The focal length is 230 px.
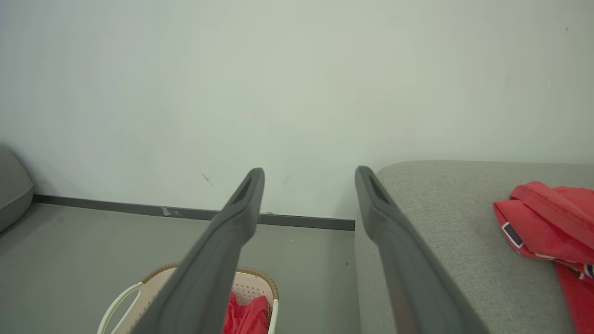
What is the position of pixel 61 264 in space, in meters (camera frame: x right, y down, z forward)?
(-0.732, 0.304, 0.670)

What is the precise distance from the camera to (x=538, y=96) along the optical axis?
458mm

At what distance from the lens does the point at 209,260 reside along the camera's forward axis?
66 mm

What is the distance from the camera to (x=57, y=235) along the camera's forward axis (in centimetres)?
76.8

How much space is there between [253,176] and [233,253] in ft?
0.111

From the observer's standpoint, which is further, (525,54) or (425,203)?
(525,54)

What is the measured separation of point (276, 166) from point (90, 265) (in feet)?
2.120

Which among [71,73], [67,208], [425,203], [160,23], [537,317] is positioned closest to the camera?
[537,317]

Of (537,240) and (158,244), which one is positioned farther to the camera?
(158,244)

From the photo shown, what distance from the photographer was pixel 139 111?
63.3 centimetres

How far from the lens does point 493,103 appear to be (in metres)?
0.483

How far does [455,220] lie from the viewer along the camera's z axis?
11.96 inches

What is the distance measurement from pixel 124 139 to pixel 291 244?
0.614 meters

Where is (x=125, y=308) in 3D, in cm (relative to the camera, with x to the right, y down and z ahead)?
(-43.6, 36.0, 55.8)

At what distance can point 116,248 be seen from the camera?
721 mm

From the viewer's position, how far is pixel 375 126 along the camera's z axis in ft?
1.820

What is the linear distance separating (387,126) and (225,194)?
529 mm

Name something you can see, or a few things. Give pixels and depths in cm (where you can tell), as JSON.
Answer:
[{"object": "basket", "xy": [130, 297]}, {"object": "seat garment", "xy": [547, 218], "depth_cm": 20.8}]
